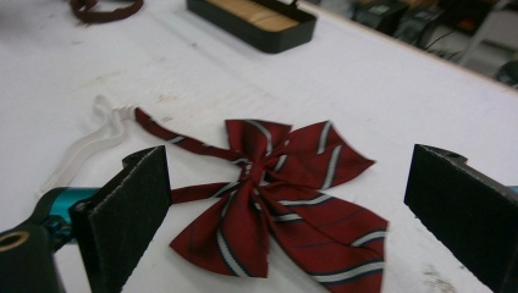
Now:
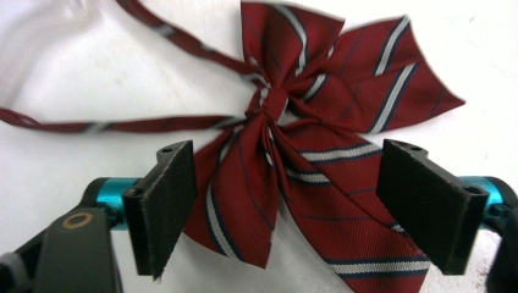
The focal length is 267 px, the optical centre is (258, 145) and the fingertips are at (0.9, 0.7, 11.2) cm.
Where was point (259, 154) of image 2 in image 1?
[250, 206]
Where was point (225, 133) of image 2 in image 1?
[223, 199]
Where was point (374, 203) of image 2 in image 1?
[337, 231]
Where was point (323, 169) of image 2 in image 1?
[296, 210]
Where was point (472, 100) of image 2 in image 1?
[382, 162]
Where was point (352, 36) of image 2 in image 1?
[298, 133]
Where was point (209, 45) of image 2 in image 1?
[207, 143]
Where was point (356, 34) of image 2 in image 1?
[300, 132]
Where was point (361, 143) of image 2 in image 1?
[317, 195]
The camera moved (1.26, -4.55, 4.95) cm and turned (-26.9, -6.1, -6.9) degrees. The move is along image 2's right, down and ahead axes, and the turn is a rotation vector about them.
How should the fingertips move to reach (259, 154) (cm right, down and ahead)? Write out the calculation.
In image 1: (250, 206)
Lens distortion: small
Without the rotation = (250, 206) rotated by (26.9, 6.1, 6.9) degrees = (279, 79)
Disparity in y = 79 - 154 = -75 px
Pixels from centre = 79 - 145 = -66 px
Depth = (focal length · move down - pixels from centre · move ahead) / disparity = (267 · (-4.55) - (-66) · 4.95) / (-75) = (-1214.85 - (-326.7)) / (-75) = -888.15 / (-75) = 11.8 cm
Right of the camera = (x - centre x) · depth / focal length = (259 - 258) · 11.8 / 267 = 0.0 cm
Down from the camera = (y - centre y) · depth / focal length = (154 - 145) · 11.8 / 267 = 0.4 cm
Offset = (right, down, depth) - fingertips = (0.0, 0.4, 11.8) - (0.9, 0.7, 11.2) = (-0.9, -0.3, 0.6) cm
Between the fingers? maybe
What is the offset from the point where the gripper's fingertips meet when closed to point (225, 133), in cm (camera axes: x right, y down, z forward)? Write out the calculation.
In image 1: (223, 199)
Lens distortion: small
Without the rotation = (223, 199) rotated by (26.9, 6.1, 6.9) degrees = (253, 68)
Disparity in y = 68 - 133 = -65 px
Pixels from centre = 68 - 145 = -77 px
Depth = (focal length · move down - pixels from centre · move ahead) / disparity = (267 · (-4.55) - (-77) · 4.95) / (-65) = (-1214.85 - (-381.15)) / (-65) = -833.7 / (-65) = 12.8 cm
Right of the camera = (x - centre x) · depth / focal length = (225 - 258) · 12.8 / 267 = -1.6 cm
Down from the camera = (y - centre y) · depth / focal length = (133 - 145) · 12.8 / 267 = -0.6 cm
Offset = (right, down, depth) - fingertips = (-1.6, -0.6, 12.8) - (0.9, 0.7, 11.2) = (-2.5, -1.3, 1.6) cm
Between the fingers? no
